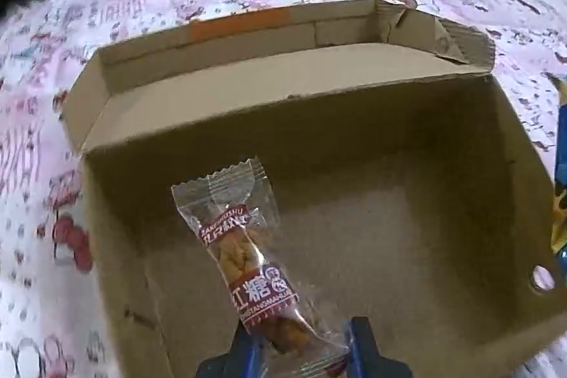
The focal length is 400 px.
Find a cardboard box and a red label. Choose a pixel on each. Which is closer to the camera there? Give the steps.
Cardboard box: at (412, 187), depth ≈ 32.6 cm
Red label: at (261, 295), depth ≈ 10.7 cm
Compare the depths: 10.7 < 32.6
Closer to the camera: red label
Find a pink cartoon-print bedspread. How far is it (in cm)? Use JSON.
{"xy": [25, 359], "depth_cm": 24.7}
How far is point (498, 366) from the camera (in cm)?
20.3
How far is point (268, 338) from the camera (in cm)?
10.8
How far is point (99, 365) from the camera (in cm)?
25.6
